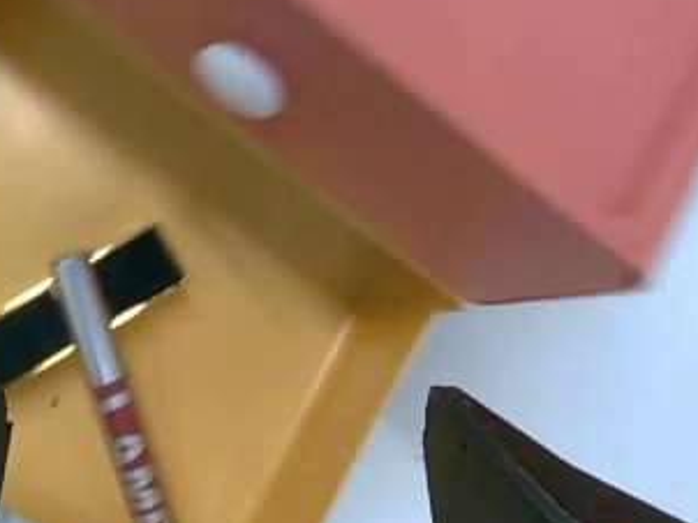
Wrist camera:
What's the distance to point (197, 350) from the camera position in cm? A rough figure will do. Format: JSON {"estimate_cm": 31}
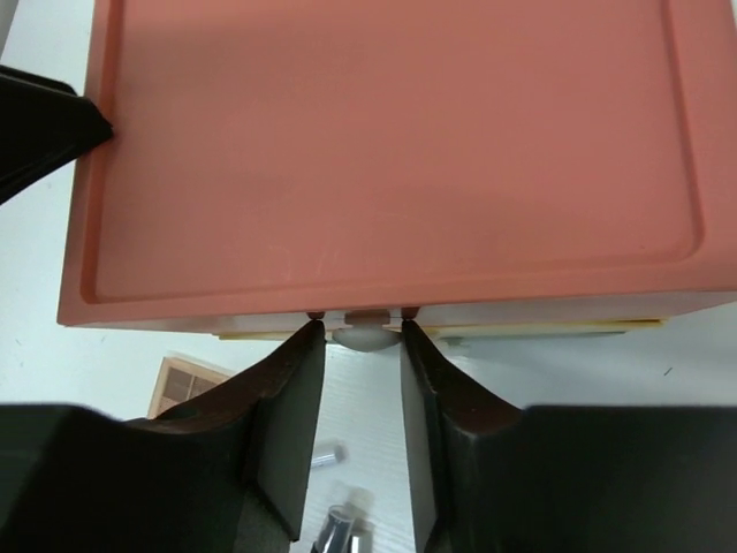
What's the distance to point (86, 298) from the camera position in cm? A rough figure will do. Format: JSON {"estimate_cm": 14}
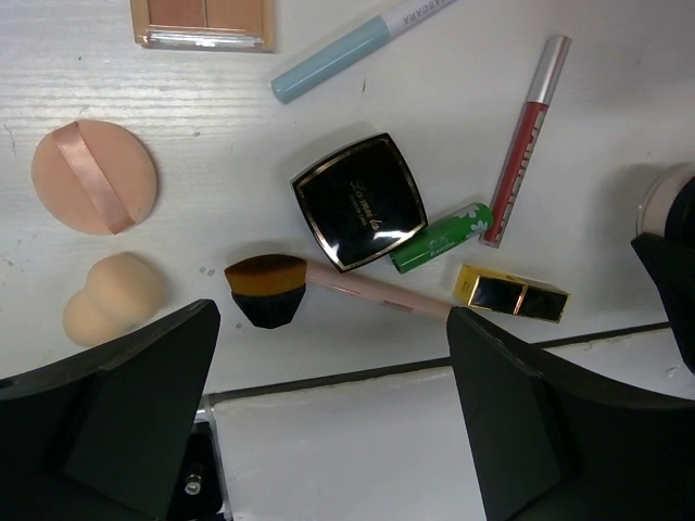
What's the distance to point (180, 267) from the camera position in cm? A rough figure will do. Format: JSON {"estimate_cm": 25}
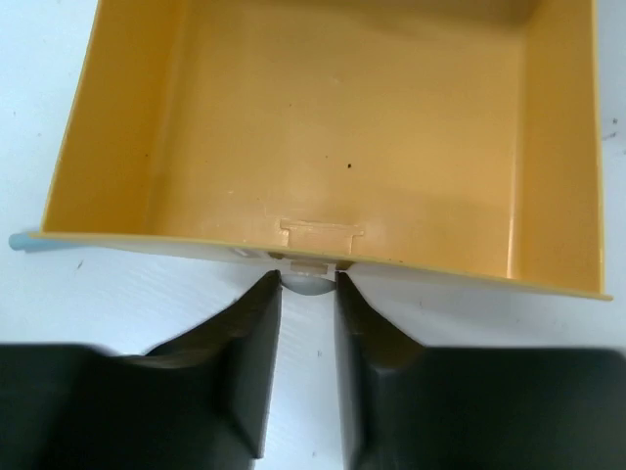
What's the distance to point (457, 255) from the camera position in cm? A rough figure will do. Format: JSON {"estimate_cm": 17}
